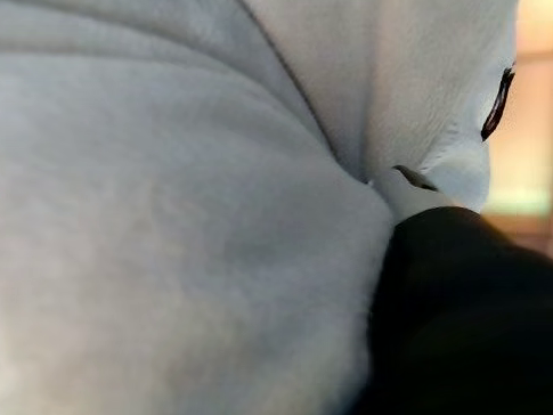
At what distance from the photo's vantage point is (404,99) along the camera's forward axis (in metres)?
0.091

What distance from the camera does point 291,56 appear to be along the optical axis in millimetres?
85

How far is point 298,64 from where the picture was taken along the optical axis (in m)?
0.086

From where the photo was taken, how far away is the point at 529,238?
3.207 ft

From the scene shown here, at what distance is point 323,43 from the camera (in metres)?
0.085

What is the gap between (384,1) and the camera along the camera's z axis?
0.082 m

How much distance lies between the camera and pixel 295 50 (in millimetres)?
85

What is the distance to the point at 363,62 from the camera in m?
0.088
